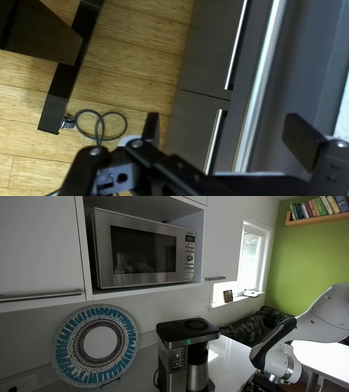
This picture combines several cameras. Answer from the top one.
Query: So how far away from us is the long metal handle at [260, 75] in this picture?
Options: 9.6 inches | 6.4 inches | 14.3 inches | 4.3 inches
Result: 9.6 inches
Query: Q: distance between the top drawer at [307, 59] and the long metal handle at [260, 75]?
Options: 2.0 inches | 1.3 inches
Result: 2.0 inches
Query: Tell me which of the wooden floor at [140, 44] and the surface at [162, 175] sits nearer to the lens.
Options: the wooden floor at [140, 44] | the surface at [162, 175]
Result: the surface at [162, 175]
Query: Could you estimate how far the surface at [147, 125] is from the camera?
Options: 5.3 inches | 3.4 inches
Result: 5.3 inches
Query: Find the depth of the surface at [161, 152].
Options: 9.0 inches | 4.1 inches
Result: 4.1 inches
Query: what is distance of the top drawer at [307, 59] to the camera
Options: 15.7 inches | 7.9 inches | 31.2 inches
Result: 7.9 inches
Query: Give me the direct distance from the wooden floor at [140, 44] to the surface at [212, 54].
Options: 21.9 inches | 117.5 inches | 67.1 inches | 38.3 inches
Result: 21.9 inches
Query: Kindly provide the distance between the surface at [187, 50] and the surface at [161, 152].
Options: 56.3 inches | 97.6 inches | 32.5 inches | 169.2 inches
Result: 32.5 inches
